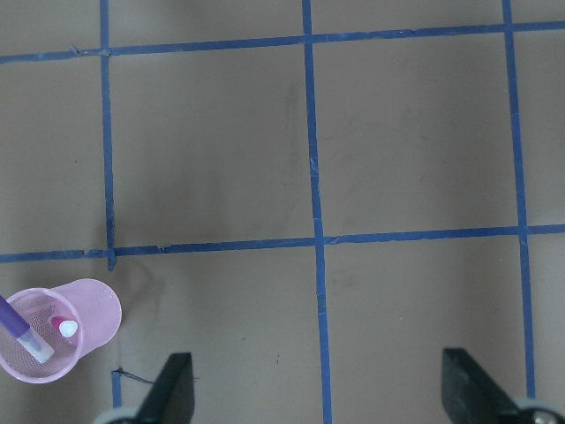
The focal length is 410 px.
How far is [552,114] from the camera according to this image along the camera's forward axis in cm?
48.0

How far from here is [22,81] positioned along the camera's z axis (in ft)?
1.609

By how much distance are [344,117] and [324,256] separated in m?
0.166

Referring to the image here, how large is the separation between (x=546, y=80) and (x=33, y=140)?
0.613 metres

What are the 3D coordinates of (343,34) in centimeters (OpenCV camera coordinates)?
(7.0, -21.0, 48.6)

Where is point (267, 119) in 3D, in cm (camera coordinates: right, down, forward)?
(-1.9, -10.9, 48.5)

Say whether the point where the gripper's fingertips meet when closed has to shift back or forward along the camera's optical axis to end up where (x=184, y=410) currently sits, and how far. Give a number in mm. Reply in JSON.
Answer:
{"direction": "back", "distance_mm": 26}

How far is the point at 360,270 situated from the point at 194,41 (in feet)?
1.097

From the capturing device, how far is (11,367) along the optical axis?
38.8cm

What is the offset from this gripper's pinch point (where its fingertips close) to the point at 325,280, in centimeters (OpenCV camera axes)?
(3.6, 2.2, 32.1)

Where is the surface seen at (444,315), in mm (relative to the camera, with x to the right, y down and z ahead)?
(186, 121, 478)

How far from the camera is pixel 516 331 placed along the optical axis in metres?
0.476

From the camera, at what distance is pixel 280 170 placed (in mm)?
484

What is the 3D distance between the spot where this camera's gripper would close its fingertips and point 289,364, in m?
0.342

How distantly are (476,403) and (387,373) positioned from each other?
1.274ft

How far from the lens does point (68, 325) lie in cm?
37.3

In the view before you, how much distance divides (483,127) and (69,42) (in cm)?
50.2

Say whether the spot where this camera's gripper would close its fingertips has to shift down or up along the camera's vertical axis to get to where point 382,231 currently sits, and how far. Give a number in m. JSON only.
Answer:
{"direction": "up", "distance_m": 0.034}

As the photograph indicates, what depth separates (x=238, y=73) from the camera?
487 mm

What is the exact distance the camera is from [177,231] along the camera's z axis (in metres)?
0.485

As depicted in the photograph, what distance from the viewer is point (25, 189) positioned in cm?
48.8

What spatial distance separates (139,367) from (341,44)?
449 millimetres
